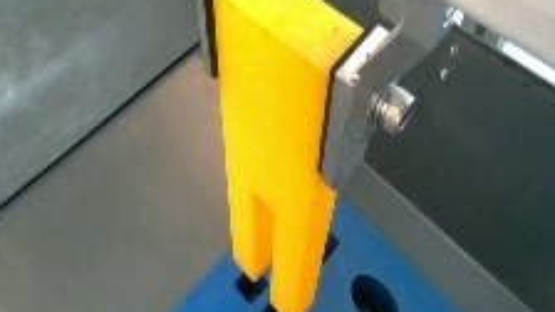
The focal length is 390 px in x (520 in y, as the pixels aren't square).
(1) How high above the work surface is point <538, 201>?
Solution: 79 mm
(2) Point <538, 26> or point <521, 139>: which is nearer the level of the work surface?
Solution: Point <521, 139>
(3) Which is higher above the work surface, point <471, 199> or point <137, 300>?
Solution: Point <471, 199>
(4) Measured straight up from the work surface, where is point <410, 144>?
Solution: 47 mm
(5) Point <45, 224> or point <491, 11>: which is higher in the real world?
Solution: Point <491, 11>
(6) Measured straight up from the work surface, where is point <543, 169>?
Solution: 101 mm
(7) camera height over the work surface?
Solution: 368 mm
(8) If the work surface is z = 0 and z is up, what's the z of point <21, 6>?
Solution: 98 mm
